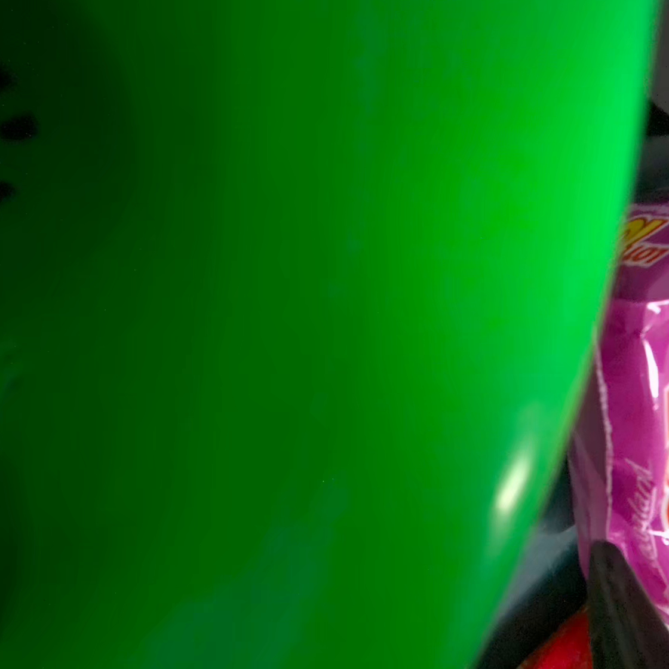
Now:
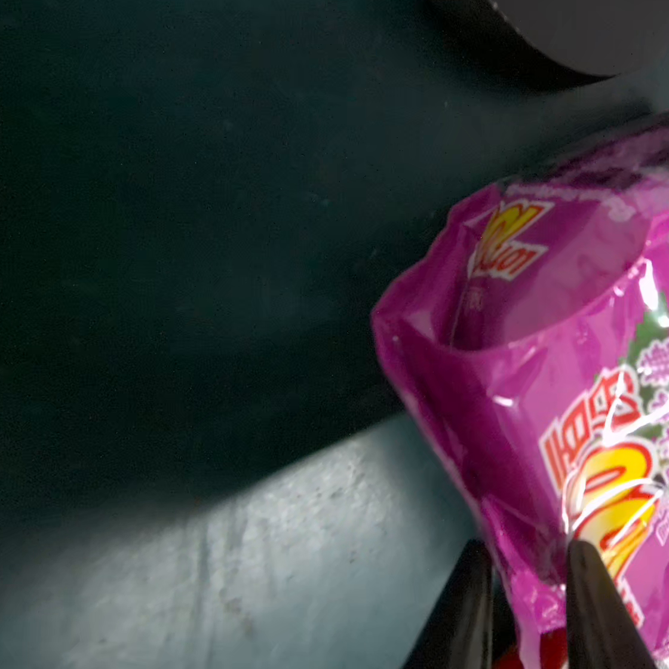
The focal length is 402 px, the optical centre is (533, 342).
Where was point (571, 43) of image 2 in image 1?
out of view
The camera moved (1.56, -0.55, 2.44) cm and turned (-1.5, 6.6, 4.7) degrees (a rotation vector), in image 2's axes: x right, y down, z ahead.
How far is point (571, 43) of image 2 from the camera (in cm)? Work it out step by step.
In image 1: out of view, so can't triangulate
Estimated depth ~ 10.0 cm
